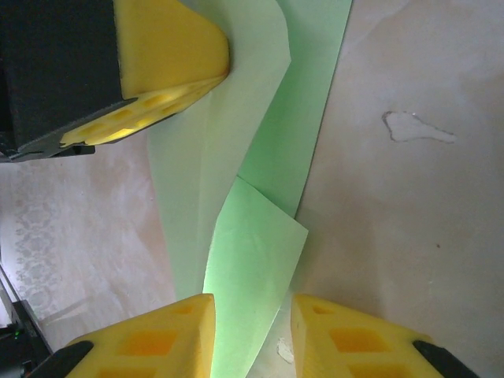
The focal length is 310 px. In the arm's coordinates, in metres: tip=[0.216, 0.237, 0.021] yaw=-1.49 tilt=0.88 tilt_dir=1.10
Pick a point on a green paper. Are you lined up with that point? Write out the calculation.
Green paper: pixel (257, 242)
Where the gripper would land if lowered straight down: (279, 298)
Error right in the picture ~ -0.009 m
Error up in the picture ~ 0.018 m
Picture right, in the arm's axes = (cos(yaw), sin(yaw)) = (cos(-1.49), sin(-1.49)) = (0.081, -0.997)
Picture up, in the arm's axes = (-sin(yaw), cos(yaw)) = (0.997, 0.081)
Move = error right * picture right + error up * picture up = -0.009 * (0.081, -0.997) + 0.018 * (0.997, 0.081) = (0.017, 0.010) m
Goal = tip + move = (0.216, 0.237) + (0.017, 0.010) = (0.233, 0.247) m
Distance to move = sqrt(0.017**2 + 0.010**2) = 0.01972 m
Lined up (within 0.02 m)? 0.01972 < 0.02, so yes
